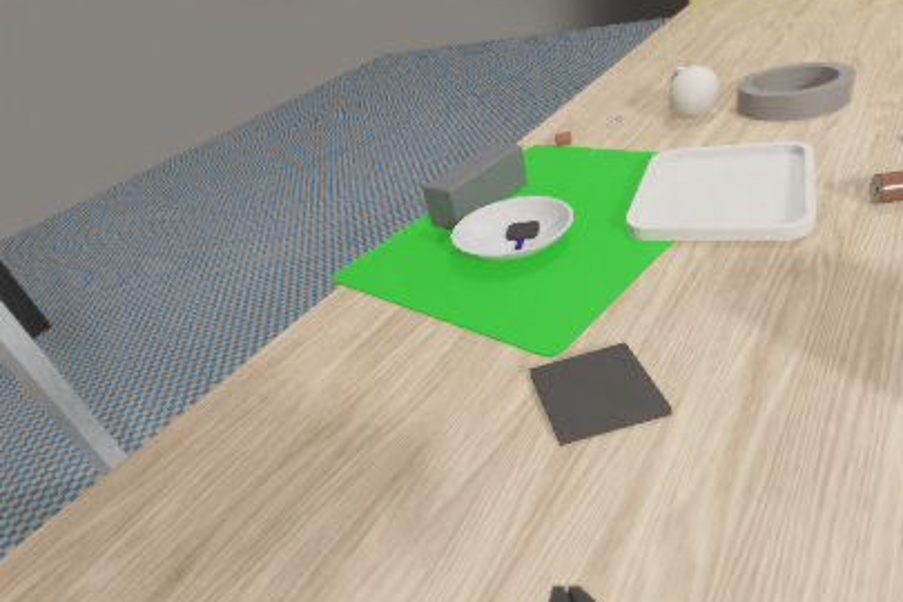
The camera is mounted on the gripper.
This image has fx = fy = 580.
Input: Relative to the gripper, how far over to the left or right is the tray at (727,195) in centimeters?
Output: 18 centimeters right
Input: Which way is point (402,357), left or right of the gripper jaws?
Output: left
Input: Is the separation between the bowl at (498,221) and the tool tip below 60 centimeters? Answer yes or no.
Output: yes
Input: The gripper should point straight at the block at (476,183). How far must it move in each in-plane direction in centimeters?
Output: 1 centimeter left, 14 centimeters up
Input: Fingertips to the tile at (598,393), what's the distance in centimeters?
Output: 18 centimeters
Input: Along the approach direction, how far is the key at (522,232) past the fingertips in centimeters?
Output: 35 centimeters
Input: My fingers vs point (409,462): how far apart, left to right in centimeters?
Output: 6 centimeters left
